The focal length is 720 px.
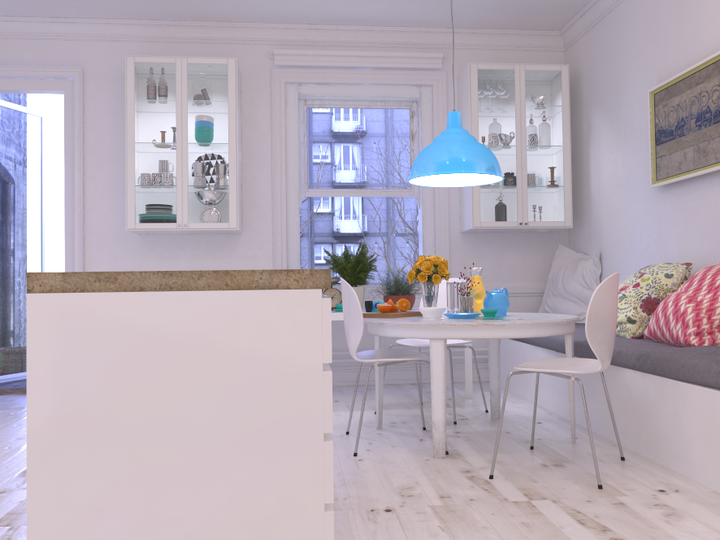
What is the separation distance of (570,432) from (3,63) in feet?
16.4

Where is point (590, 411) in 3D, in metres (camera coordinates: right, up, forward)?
(1.25, -0.77, 3.88)

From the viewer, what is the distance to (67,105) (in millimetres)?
5782

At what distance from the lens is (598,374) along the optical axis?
12.4 feet

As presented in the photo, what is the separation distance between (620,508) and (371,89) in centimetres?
426

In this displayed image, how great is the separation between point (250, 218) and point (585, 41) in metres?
3.03

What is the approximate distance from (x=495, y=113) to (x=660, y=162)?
5.13 feet

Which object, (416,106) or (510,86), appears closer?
(510,86)

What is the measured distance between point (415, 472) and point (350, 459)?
1.25ft

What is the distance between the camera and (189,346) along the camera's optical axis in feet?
5.23

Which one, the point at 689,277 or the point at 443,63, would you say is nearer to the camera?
the point at 689,277

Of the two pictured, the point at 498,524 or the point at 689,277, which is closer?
the point at 498,524

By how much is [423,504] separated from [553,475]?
0.68 m

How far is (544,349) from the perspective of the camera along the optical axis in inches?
180

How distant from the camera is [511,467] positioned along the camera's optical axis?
315cm

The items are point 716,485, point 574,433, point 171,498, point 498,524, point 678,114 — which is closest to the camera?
point 171,498

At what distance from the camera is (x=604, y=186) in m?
5.39

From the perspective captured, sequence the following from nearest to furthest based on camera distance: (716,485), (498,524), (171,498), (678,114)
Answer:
(171,498), (498,524), (716,485), (678,114)

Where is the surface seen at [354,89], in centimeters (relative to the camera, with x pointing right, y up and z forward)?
(-4, 151, 599)

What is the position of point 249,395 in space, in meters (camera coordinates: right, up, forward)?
(-0.24, -0.28, 1.60)

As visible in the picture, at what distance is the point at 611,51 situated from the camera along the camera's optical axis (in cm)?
523

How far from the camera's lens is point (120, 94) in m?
5.77

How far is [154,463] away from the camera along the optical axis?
1.58 metres
